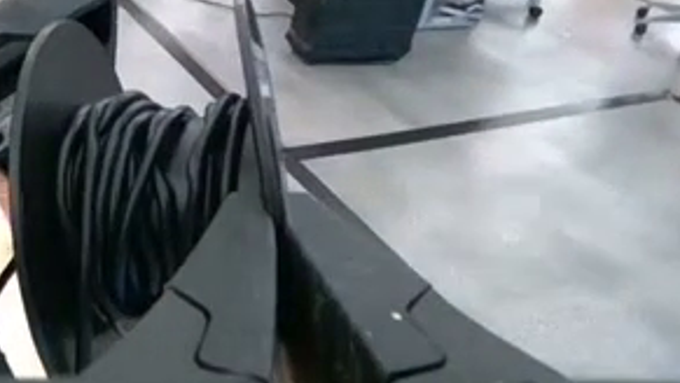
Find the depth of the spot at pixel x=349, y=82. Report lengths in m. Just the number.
2.85

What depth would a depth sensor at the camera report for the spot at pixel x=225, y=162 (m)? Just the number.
0.12

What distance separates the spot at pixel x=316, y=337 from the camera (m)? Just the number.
0.08

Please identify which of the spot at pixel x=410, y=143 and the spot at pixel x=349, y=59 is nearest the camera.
spot at pixel x=410, y=143

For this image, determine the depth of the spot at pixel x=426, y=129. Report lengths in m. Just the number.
2.71

